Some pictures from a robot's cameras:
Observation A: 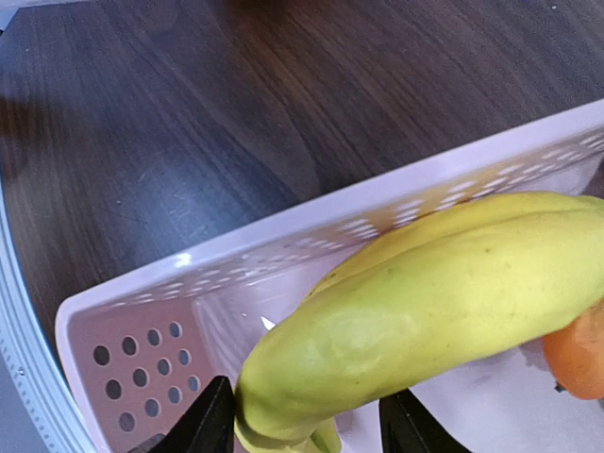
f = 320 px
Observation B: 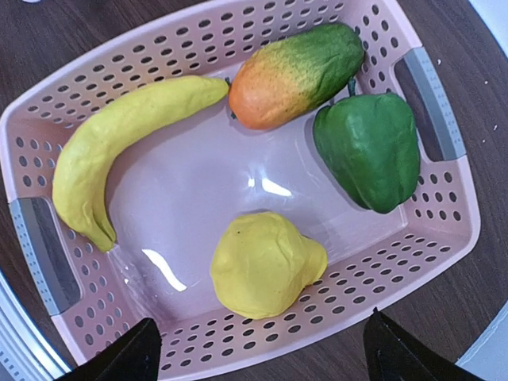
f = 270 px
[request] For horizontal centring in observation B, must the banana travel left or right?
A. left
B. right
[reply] B. right
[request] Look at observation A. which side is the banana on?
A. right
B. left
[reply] A. right
